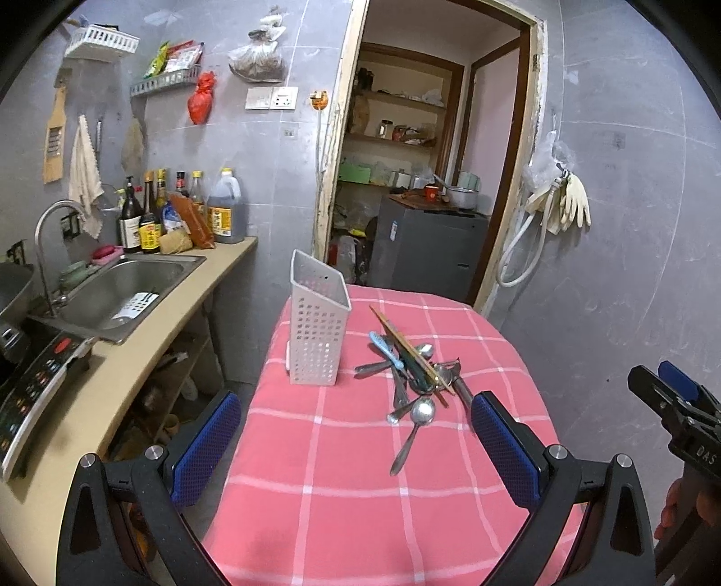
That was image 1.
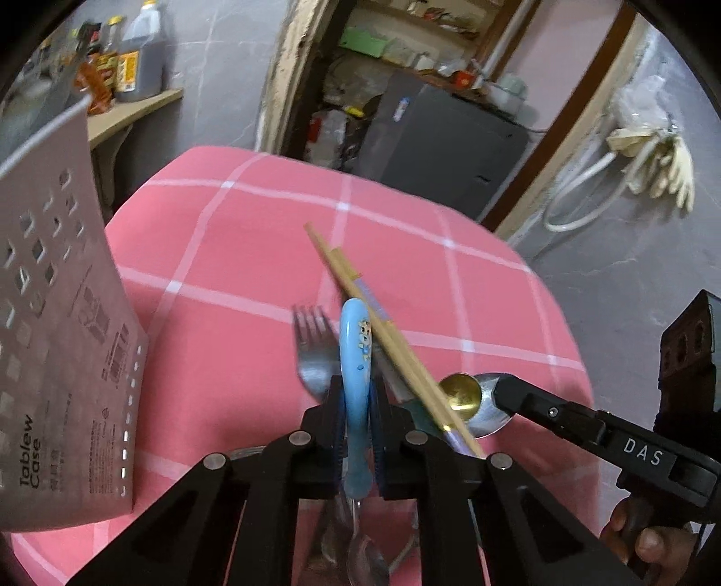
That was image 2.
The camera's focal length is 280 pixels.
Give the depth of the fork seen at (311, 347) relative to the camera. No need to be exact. about 15 cm
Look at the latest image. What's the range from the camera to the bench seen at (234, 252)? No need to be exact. about 18 cm
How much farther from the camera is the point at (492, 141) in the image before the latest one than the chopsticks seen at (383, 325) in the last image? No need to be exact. 111 cm
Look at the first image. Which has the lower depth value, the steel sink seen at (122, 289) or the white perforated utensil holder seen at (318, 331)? the white perforated utensil holder
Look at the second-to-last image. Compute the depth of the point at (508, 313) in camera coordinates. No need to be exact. about 110 cm
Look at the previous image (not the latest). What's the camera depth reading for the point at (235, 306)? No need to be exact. about 106 cm
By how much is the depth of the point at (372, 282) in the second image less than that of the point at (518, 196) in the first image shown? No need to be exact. 67 cm
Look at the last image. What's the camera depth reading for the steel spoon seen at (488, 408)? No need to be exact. about 14 cm
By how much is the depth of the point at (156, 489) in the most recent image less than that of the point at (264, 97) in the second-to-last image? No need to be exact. 57 cm
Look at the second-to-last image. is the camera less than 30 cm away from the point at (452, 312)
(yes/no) no
